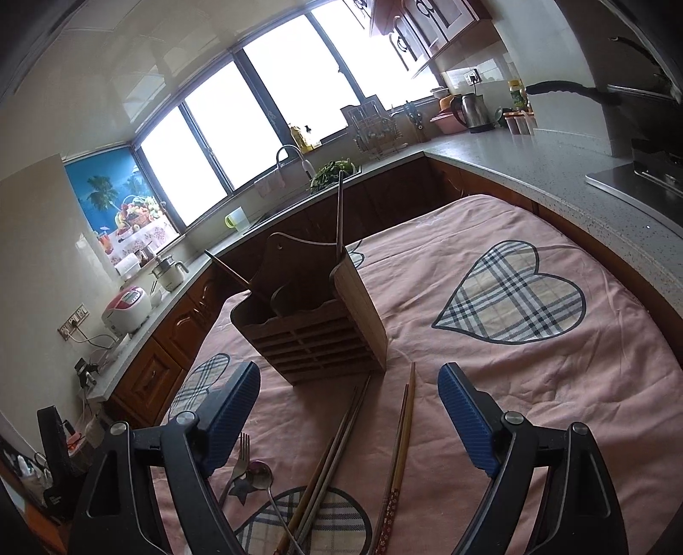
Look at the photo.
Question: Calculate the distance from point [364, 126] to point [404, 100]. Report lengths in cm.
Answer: 53.3 centimeters

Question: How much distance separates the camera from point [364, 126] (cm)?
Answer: 140.2 centimeters

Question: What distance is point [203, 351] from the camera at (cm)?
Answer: 56.4 centimeters

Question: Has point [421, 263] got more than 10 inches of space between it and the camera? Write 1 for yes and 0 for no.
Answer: 1

